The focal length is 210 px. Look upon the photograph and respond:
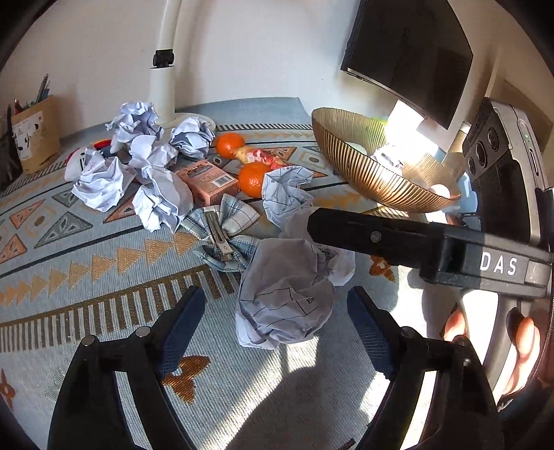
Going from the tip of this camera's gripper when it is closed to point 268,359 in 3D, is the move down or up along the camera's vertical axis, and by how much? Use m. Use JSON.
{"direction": "down", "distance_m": 0.048}

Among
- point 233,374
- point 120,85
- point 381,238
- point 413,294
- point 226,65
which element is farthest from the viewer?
point 226,65

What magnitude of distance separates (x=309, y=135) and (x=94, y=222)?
0.398m

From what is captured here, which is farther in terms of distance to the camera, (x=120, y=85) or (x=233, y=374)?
(x=120, y=85)

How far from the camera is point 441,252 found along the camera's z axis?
0.054m

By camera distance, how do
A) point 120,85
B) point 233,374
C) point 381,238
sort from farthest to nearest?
point 120,85 > point 233,374 > point 381,238

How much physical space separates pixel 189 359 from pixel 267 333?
54mm

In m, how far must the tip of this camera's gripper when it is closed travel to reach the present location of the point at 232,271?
0.037

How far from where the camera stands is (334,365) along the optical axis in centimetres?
12.2

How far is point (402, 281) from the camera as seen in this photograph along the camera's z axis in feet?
0.613

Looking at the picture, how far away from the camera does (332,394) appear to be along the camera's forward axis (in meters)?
0.107

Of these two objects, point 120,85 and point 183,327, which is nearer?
point 183,327

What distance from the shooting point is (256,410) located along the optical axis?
9.4 cm

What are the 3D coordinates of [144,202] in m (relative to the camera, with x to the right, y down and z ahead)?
(-0.096, -0.021, 0.136)

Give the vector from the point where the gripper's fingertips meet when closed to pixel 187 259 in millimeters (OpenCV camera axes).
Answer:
(-69, -12, 27)

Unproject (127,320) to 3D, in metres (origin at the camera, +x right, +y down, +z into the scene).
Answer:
(-0.101, 0.062, 0.111)

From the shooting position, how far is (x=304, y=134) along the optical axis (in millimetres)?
398

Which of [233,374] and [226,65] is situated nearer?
[233,374]

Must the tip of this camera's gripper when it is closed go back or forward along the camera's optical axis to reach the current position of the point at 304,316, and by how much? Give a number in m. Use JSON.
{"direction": "back", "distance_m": 0.032}

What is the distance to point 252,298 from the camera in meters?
0.103

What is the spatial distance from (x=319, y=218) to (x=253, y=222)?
96 millimetres

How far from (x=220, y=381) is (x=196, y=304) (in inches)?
2.19

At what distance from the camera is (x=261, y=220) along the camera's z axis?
0.204 meters

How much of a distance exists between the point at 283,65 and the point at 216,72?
0.158m

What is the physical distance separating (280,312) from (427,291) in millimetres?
188

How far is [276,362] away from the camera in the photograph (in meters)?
0.119

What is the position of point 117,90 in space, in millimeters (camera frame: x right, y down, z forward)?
(-291, -261, 247)
